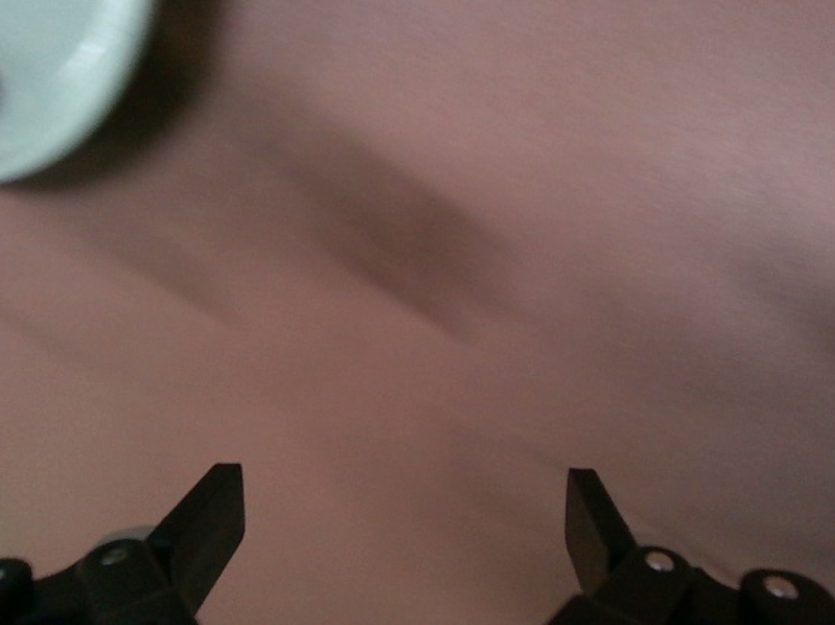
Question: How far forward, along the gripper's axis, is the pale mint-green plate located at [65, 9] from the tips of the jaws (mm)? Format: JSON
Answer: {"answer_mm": 36}

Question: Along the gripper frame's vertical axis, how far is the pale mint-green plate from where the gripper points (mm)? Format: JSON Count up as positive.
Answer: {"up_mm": 157}

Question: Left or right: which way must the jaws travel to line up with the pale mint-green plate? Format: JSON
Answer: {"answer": "left"}

